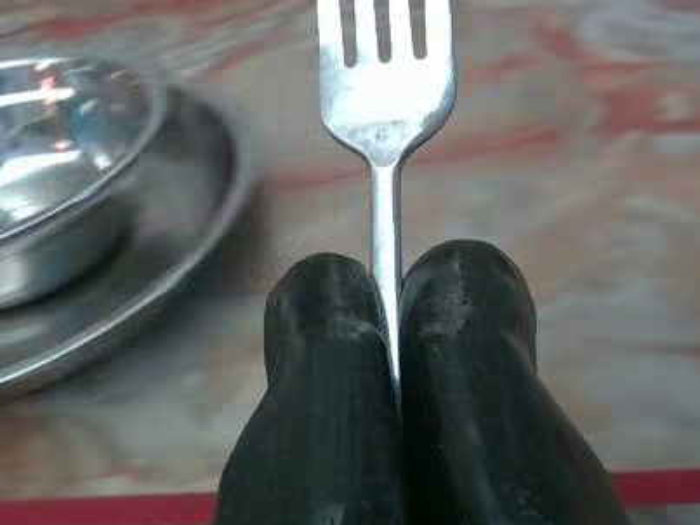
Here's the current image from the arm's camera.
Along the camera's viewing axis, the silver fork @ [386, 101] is 12 cm out.
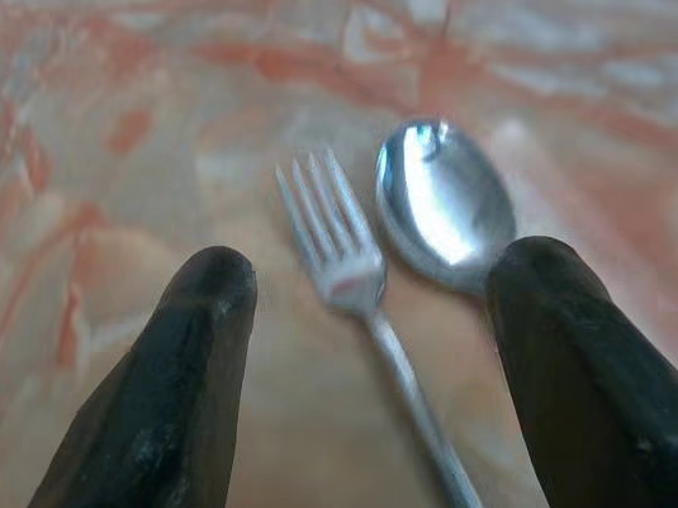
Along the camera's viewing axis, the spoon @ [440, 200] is 15 cm out.
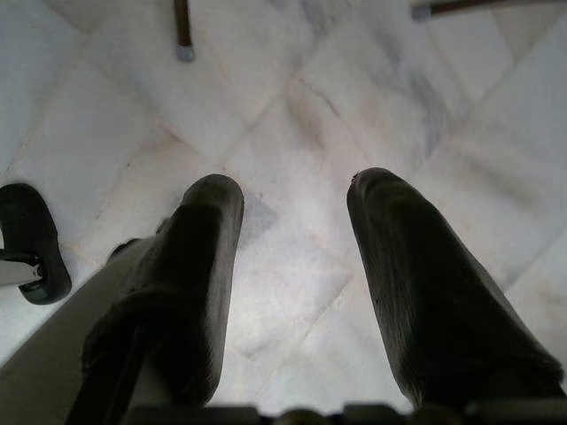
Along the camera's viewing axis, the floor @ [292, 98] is 63 cm out.
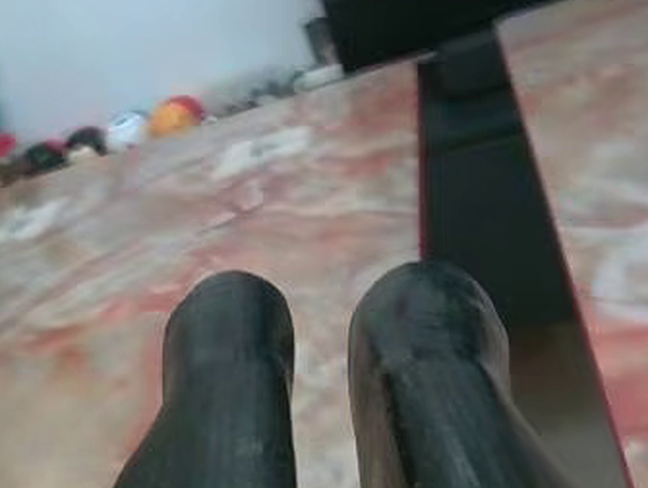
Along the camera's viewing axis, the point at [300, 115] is 87 cm out.
